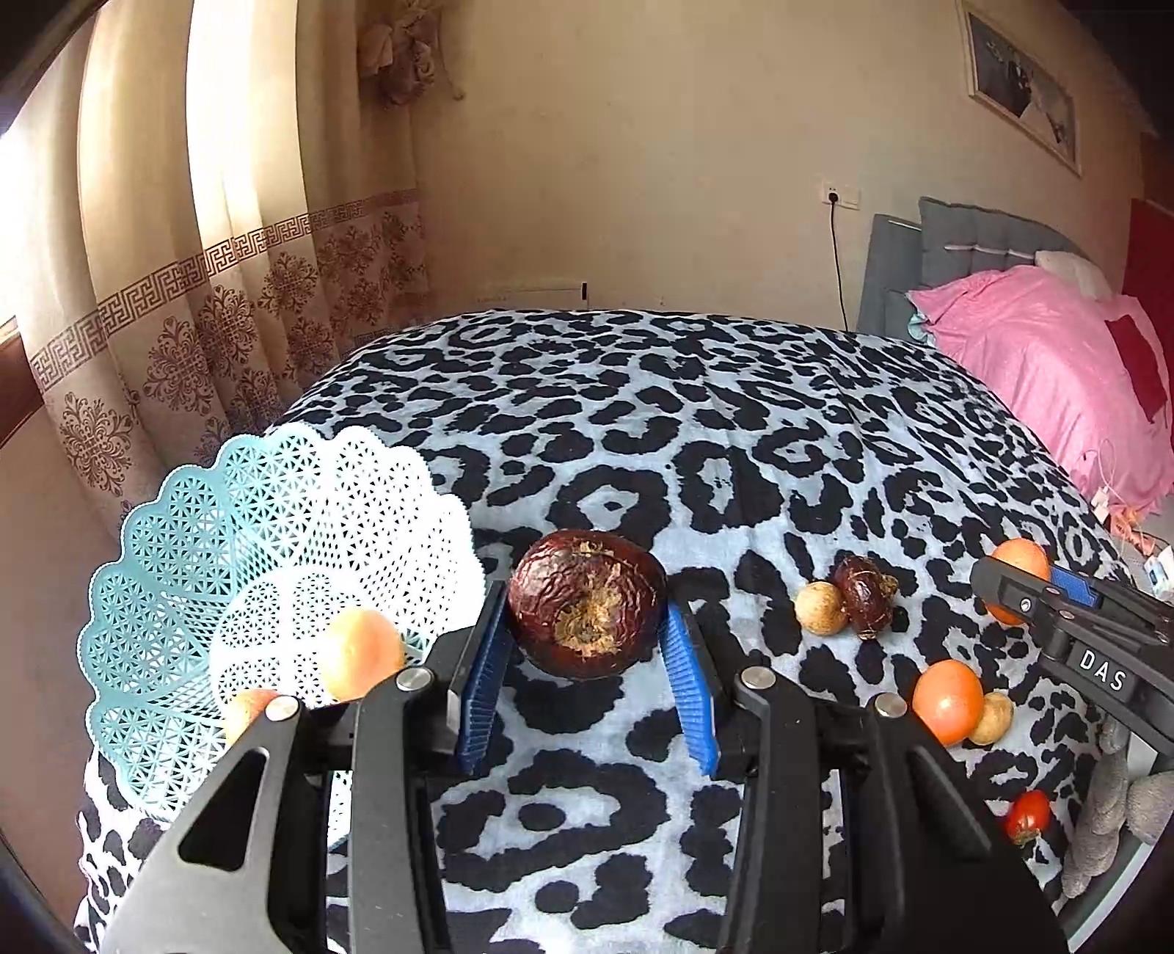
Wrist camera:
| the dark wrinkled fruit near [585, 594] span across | 0.037 meters |
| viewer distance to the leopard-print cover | 0.284 meters |
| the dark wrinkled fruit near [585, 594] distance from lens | 0.103 meters |
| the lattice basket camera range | 0.203 meters |
